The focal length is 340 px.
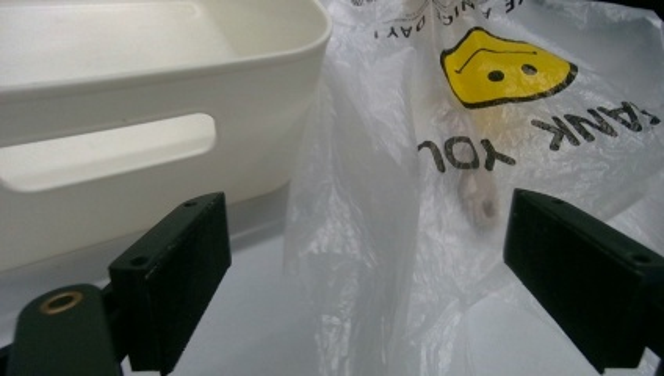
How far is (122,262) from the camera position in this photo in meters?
0.065

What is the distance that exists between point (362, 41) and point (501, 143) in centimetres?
17.3

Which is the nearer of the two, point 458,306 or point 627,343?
point 627,343

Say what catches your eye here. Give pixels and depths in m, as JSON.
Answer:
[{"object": "bag", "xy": [470, 141], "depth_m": 0.259}]

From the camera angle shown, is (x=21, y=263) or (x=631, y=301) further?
(x=21, y=263)

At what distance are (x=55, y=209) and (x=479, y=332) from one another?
195 mm

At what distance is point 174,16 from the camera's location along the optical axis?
31.5 centimetres

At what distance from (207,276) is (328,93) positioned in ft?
0.710

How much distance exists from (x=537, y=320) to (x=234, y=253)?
0.162 m

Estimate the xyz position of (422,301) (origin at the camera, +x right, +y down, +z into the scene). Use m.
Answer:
(0.046, 0.058, 0.174)

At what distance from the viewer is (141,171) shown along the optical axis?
0.449 ft

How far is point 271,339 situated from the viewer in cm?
15.1

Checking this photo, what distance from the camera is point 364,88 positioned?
0.952 feet

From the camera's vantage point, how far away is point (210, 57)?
0.281 m

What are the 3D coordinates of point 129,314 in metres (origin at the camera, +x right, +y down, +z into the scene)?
(-0.039, 0.024, 0.064)

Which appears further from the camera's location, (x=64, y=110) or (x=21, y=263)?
(x=21, y=263)

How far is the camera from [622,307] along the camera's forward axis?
0.064m

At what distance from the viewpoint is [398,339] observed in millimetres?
159
